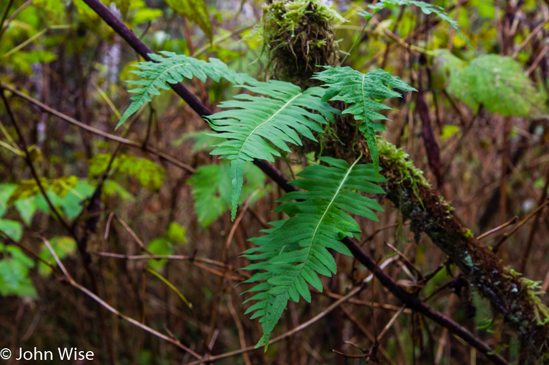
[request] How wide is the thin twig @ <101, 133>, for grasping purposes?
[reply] 0.8 centimetres
